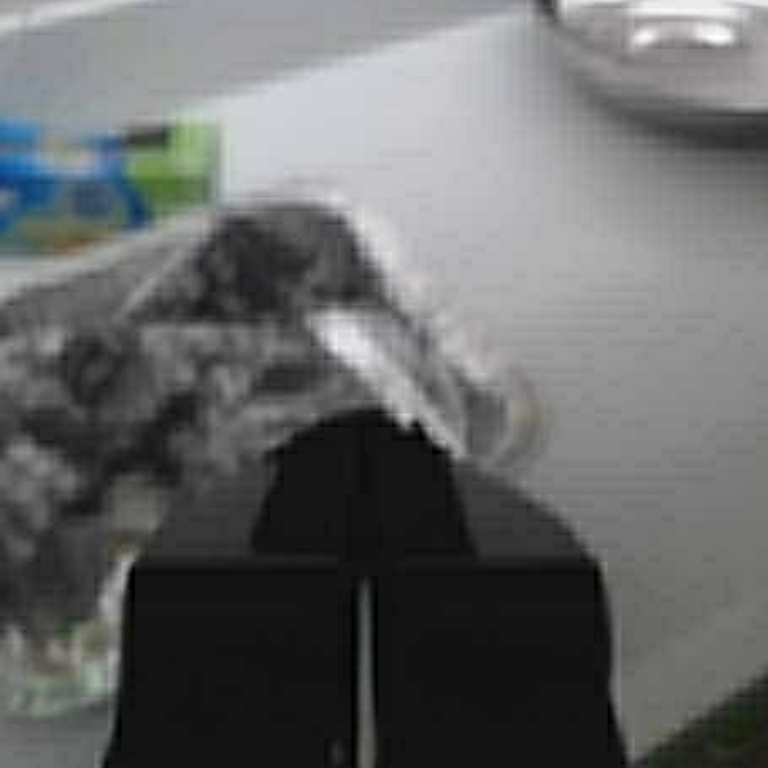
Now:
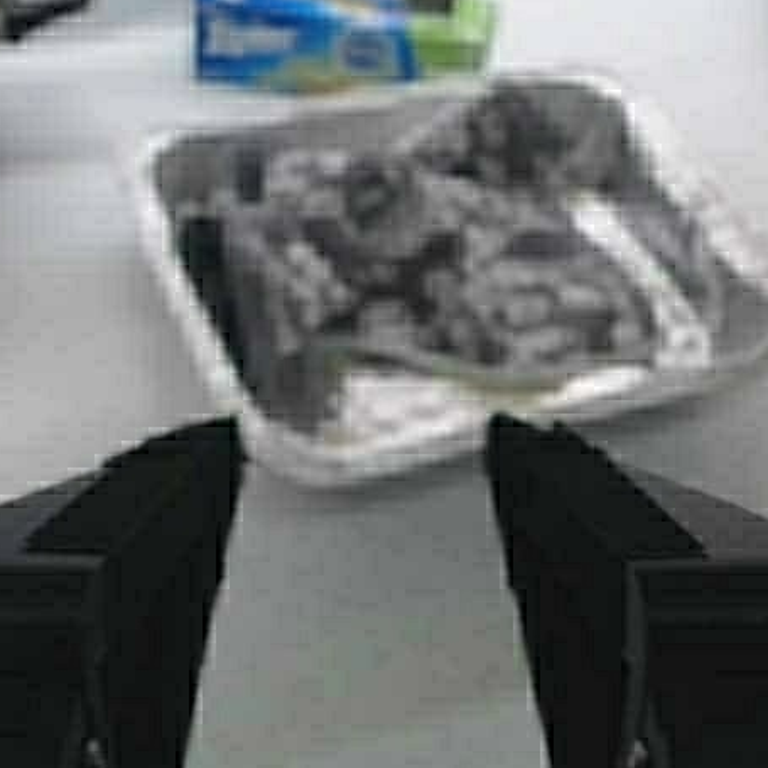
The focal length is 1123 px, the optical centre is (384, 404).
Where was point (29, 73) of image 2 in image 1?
out of view
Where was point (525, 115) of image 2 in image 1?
[255, 247]
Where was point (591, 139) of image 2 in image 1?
[326, 251]
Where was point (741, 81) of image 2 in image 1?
[474, 163]
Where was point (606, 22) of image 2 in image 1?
[339, 120]
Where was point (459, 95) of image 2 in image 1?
[189, 233]
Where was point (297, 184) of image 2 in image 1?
[15, 375]
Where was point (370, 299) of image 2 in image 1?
[112, 474]
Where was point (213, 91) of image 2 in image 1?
out of view
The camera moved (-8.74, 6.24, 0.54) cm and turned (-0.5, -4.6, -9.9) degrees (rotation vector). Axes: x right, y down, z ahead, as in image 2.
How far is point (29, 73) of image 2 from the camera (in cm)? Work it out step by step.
Same point in image 1: out of view, so can't triangulate
Depth by eye ≈ 71.1 cm
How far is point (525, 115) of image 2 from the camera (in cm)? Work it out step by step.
Same point in image 1: (255, 247)
Lens distortion: small
With the camera's turn undone = (255, 247) rotated by (0.5, 4.6, 9.9) degrees = (375, 226)
Shift in x = 375 − 525 = -150 px
Pixels from centre = 375 − 384 = -9 px
Depth = (focal length × move right − pixels from centre × move ahead) ÷ shift = (1123 × (-8.74) − (-9) × 0.54) ÷ (-150) = (-9815.02 − (-4.86)) ÷ (-150) = -9810.16 ÷ (-150) = 65.4 cm
